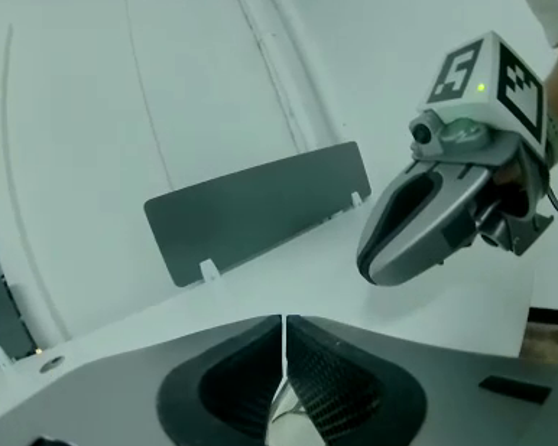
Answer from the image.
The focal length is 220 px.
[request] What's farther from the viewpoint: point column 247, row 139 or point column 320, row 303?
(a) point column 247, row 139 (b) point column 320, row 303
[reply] a
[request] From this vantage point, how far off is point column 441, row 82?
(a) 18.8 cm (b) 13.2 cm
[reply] b
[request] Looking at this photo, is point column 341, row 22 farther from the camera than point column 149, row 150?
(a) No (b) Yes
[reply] b
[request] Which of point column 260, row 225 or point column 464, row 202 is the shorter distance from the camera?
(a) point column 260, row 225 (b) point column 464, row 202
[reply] b
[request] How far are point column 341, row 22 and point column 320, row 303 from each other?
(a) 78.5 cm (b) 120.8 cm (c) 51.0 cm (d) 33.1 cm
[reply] b
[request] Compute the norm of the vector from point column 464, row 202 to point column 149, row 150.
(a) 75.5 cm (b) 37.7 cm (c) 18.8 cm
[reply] a
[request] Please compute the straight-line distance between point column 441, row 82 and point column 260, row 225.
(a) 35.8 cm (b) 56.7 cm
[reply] b
